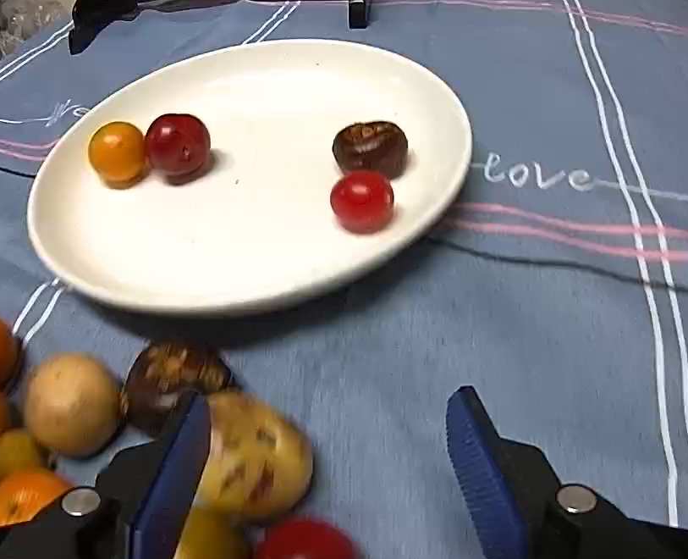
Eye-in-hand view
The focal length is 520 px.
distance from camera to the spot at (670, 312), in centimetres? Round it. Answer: 21 cm
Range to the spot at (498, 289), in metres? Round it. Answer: 0.23 m
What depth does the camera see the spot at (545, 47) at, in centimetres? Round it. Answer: 39 cm
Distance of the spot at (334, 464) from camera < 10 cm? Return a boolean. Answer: False
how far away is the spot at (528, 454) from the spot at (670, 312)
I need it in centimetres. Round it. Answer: 17 cm
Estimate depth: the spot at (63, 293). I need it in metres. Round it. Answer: 0.25 m
